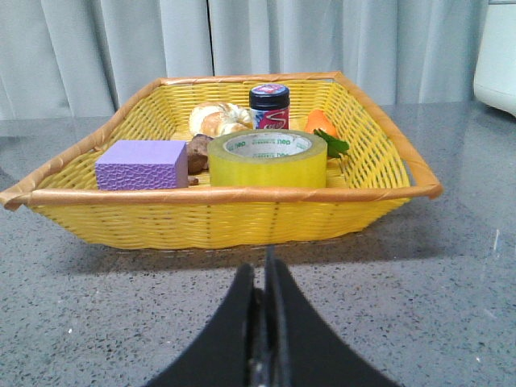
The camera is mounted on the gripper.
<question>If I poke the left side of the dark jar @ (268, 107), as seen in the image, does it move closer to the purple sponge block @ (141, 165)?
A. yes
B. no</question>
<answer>B</answer>
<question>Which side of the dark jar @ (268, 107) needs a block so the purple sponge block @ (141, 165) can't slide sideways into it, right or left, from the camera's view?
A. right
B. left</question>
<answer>B</answer>
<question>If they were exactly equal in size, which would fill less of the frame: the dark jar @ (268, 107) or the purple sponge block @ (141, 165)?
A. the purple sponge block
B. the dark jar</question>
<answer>B</answer>
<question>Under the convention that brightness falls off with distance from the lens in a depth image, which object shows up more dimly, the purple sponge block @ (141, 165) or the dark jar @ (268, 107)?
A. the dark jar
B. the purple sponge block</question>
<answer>A</answer>
